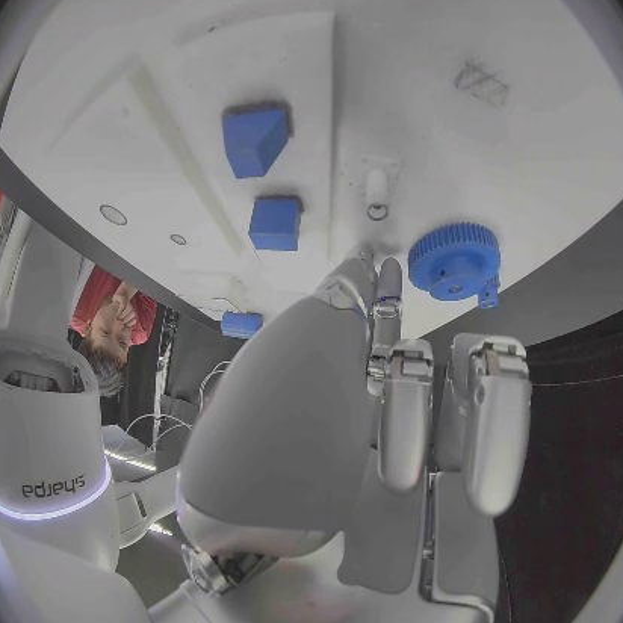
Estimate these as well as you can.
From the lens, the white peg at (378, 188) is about 8.1 centimetres away.
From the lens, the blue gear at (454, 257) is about 9.8 centimetres away.
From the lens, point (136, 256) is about 16.6 centimetres away.
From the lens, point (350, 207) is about 10.5 centimetres away.
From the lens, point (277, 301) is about 24.2 centimetres away.
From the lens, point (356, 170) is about 8.3 centimetres away.
